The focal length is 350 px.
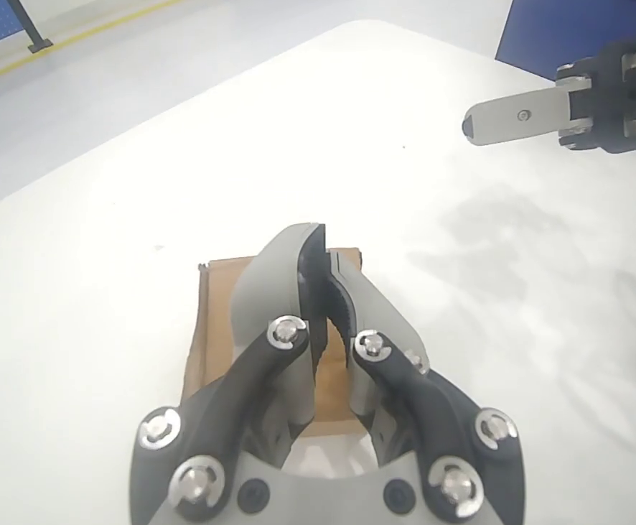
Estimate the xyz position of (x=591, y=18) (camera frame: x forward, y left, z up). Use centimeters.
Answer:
(39.0, -34.5, 30.8)

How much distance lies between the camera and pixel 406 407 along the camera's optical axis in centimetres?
7.6

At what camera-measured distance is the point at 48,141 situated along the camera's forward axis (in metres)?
1.62

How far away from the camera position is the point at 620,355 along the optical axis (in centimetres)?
21.8

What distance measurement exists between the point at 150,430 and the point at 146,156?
367mm

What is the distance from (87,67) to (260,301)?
102.22 inches

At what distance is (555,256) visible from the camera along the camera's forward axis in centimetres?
26.6

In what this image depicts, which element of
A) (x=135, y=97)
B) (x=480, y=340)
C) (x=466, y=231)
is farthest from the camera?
(x=135, y=97)

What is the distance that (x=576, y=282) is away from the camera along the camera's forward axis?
0.25 meters

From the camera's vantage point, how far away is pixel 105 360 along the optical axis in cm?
24.9

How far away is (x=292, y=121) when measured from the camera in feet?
1.28

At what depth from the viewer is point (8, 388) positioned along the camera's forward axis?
0.24 metres

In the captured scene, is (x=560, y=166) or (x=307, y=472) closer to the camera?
(x=307, y=472)

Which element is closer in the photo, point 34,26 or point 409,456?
point 409,456

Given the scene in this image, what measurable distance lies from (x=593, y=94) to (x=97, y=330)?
33.7cm

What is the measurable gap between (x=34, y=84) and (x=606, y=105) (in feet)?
8.98

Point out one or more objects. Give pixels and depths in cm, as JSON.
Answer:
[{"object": "small brown carton", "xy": [217, 309], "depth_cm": 17.1}]

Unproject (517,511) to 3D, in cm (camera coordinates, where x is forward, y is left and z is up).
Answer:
(6.1, -3.8, -4.7)
